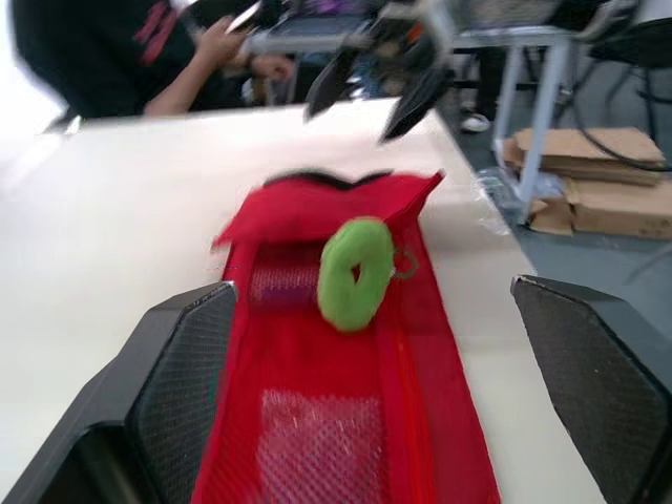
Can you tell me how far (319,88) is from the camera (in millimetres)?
336

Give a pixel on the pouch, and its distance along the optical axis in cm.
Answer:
(347,421), 22.5 cm

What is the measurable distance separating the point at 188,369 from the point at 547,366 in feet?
0.240

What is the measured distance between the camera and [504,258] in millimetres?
336

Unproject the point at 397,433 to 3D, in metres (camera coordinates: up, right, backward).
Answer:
(-0.096, 0.032, -0.219)

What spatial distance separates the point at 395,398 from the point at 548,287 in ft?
0.547

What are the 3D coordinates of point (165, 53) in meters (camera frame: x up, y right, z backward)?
(0.446, -0.384, -0.911)

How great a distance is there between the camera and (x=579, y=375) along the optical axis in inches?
2.96

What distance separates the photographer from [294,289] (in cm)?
29.4

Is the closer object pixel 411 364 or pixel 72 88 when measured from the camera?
pixel 411 364

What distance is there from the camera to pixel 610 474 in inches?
2.64

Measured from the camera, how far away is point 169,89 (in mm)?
919

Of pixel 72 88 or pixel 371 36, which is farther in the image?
pixel 72 88

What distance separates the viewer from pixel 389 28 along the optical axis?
0.315 m

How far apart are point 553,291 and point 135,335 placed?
0.081m

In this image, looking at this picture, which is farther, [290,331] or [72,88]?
[72,88]

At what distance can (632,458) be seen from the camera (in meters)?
0.062

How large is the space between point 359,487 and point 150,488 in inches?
6.47

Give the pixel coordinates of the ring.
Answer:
[356, 273]
